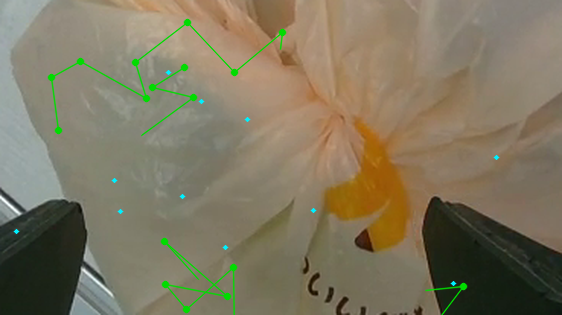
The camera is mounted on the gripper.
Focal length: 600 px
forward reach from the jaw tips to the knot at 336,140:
3 centimetres.
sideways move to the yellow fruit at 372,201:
Right: 4 centimetres.
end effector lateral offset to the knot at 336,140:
Right: 3 centimetres.
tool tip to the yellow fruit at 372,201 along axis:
2 centimetres.
